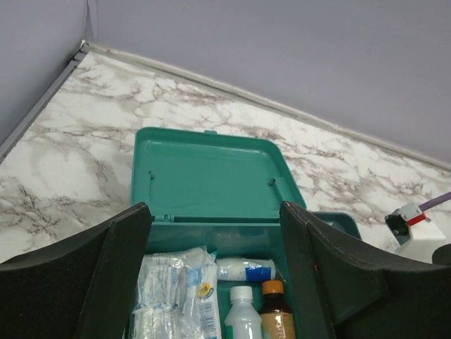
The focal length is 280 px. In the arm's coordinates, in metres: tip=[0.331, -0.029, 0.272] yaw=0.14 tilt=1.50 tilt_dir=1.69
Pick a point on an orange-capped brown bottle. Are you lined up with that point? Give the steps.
Orange-capped brown bottle: at (276, 313)
Spot straight below the gripper: (171, 286)
Error right in the image: about 0.136 m
Error up in the image: about -0.016 m
Image right, in the arm's axes = (cos(yaw), sin(yaw)) = (cos(0.14), sin(0.14)) = (0.990, 0.140)
Image up, in the arm's axes = (-sin(yaw), cos(yaw)) = (-0.140, 0.990)
Move = error right * image right + error up * image up = 0.136 * (0.990, 0.140) + (-0.016) * (-0.140, 0.990) = (0.137, 0.003) m
New position = tip + move = (0.331, -0.029) + (0.137, 0.003) = (0.468, -0.026) m
Length of the move = sqrt(0.137^2 + 0.003^2) = 0.137 m
Lined up (within 0.02 m)? 0.137 >= 0.02, so no
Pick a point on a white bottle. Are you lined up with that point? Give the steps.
White bottle: at (243, 320)
Spot straight below the gripper: (171, 286)
Error right in the image: about 0.093 m
Error up in the image: about -0.024 m
Image right, in the arm's axes = (cos(yaw), sin(yaw)) = (cos(0.14), sin(0.14)) = (0.990, 0.140)
Image up, in the arm's axes = (-sin(yaw), cos(yaw)) = (-0.140, 0.990)
Move = error right * image right + error up * image up = 0.093 * (0.990, 0.140) + (-0.024) * (-0.140, 0.990) = (0.095, -0.011) m
New position = tip + move = (0.331, -0.029) + (0.095, -0.011) = (0.426, -0.040) m
Length of the move = sqrt(0.095^2 + (-0.011)^2) = 0.096 m
Lined up (within 0.02 m)? 0.096 >= 0.02, so no
